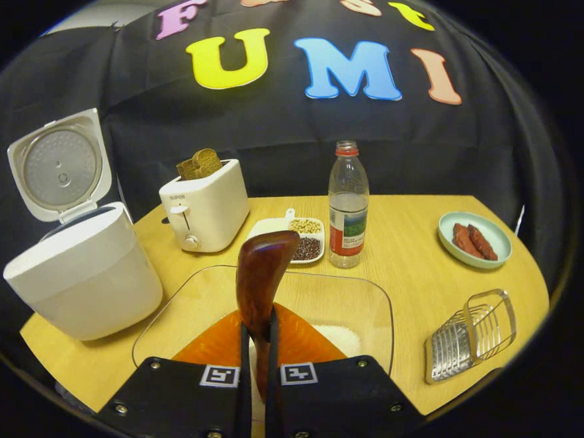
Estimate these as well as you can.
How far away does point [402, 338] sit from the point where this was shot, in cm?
20.9 centimetres

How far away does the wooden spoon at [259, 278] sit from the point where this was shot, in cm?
9.4 centimetres

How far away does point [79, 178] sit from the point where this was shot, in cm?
27.0 centimetres

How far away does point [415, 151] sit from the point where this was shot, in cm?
62.2 centimetres

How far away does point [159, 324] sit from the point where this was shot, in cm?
24.1 centimetres

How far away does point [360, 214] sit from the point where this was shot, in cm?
30.0 centimetres

